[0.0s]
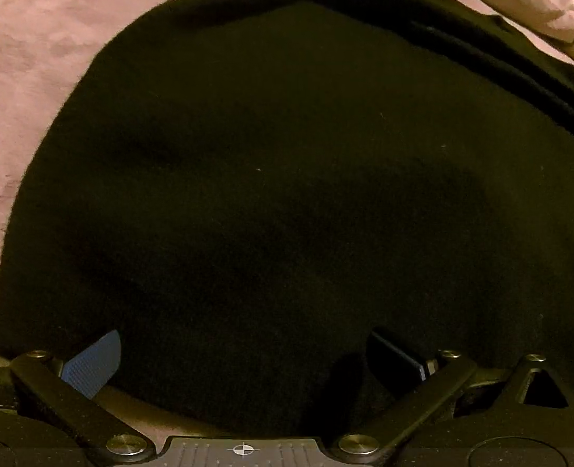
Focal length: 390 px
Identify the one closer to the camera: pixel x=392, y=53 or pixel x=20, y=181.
Pixel x=20, y=181.
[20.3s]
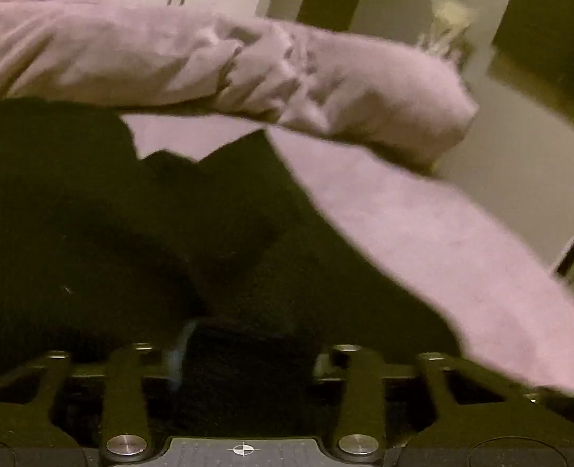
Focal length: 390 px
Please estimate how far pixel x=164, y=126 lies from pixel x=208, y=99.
10.4 centimeters.
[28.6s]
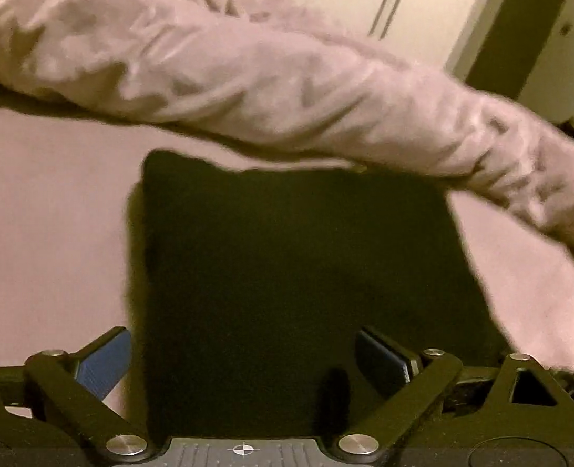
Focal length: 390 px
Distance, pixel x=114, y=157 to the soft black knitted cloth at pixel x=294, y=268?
25.6 centimeters.
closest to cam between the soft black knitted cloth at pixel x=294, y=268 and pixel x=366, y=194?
The soft black knitted cloth at pixel x=294, y=268.
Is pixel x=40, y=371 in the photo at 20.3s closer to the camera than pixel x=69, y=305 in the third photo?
Yes.
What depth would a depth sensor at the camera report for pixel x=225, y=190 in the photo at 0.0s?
16.7 centimeters.
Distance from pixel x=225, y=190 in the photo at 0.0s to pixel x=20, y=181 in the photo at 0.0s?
9.8 centimeters.
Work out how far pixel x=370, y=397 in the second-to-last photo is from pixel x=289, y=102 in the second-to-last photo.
55.3 centimeters.
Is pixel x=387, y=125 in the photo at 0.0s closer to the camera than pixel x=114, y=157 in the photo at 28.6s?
Yes.
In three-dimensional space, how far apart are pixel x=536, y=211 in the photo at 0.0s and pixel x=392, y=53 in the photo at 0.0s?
16.3 centimeters.
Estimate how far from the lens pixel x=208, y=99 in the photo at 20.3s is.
53.5 centimeters.
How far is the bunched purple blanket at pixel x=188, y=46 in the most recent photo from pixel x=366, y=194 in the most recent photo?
28.8 centimeters.
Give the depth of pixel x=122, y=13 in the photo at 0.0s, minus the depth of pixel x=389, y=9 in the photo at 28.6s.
-152.5 centimeters.
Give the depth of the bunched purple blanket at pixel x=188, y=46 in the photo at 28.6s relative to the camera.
42.3 centimeters.
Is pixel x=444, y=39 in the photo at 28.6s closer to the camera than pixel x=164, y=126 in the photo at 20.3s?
No.
